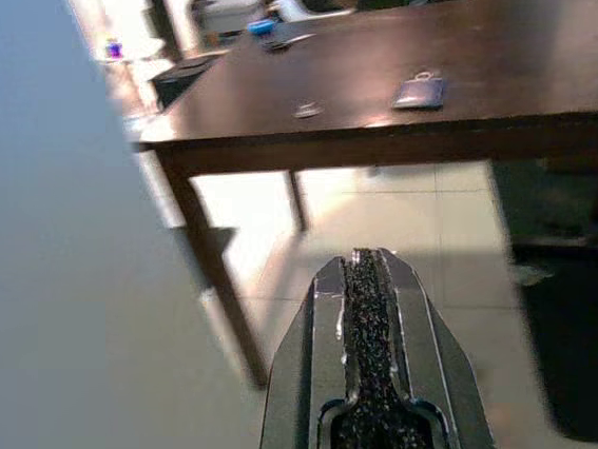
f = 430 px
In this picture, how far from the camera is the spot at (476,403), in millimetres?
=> 65 millimetres
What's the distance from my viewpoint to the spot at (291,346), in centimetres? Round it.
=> 8 centimetres
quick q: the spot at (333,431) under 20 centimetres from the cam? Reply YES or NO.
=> YES
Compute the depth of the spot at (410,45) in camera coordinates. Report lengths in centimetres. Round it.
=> 83 centimetres
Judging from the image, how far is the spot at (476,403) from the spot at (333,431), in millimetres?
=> 22 millimetres
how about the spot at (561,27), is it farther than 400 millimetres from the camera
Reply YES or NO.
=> YES
